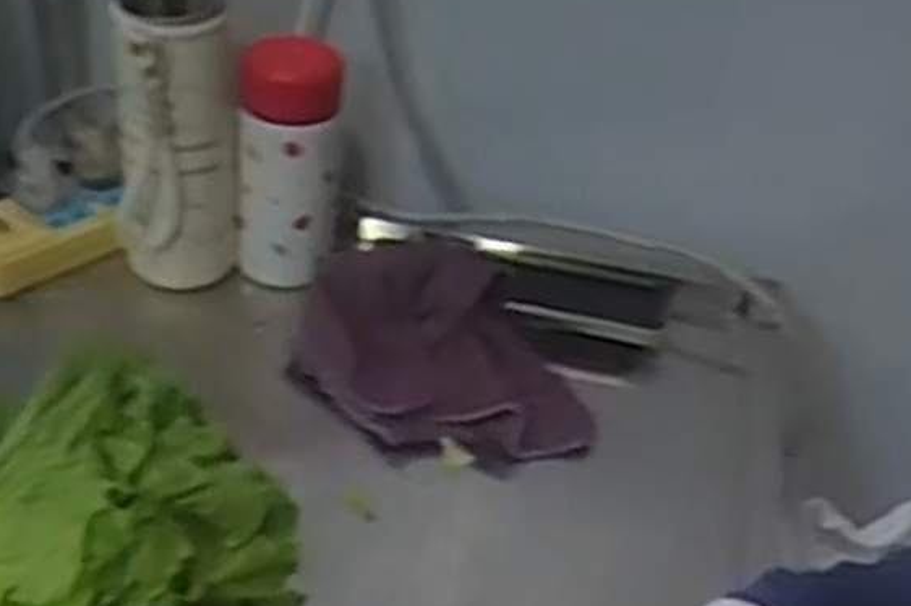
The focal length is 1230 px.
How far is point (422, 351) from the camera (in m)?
0.735
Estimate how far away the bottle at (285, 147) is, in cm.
80.2
